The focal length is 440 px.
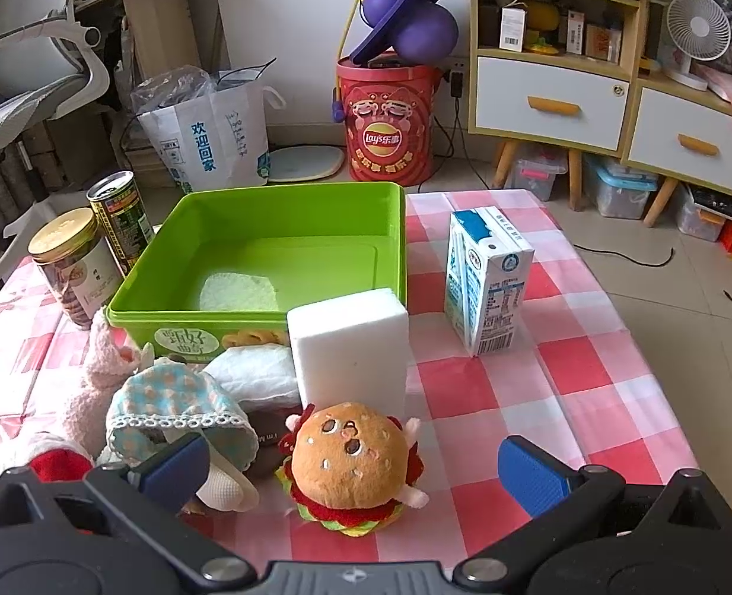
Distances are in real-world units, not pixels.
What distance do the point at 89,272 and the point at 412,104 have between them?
907mm

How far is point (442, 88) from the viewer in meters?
1.147

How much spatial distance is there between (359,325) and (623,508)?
0.629 feet

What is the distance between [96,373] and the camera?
27.0cm

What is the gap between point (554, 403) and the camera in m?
0.320

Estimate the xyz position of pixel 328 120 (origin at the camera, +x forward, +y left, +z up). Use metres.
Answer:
(1.364, 0.117, 0.578)

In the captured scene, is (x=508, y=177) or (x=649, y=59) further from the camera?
(x=508, y=177)

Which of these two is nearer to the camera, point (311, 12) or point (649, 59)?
point (649, 59)

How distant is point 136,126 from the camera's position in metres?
1.208

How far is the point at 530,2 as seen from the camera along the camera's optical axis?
0.842 metres

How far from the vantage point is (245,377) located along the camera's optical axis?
0.993ft

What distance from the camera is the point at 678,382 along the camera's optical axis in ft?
2.242

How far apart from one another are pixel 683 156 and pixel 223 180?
121.9cm

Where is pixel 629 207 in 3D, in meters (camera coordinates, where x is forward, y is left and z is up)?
(1.038, -0.718, 0.259)

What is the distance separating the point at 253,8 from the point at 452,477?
140.8 centimetres

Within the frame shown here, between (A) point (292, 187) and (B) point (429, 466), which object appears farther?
(A) point (292, 187)

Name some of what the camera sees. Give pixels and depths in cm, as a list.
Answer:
- burger plush [350, 469]: 21.4 cm
- blue patterned cloth [171, 398]: 24.4 cm
- milk carton [486, 279]: 30.4 cm
- empty green bin [261, 255]: 47.9 cm
- white foam block [350, 351]: 25.9 cm
- tin can [118, 215]: 38.4 cm

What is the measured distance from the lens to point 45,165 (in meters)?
1.317
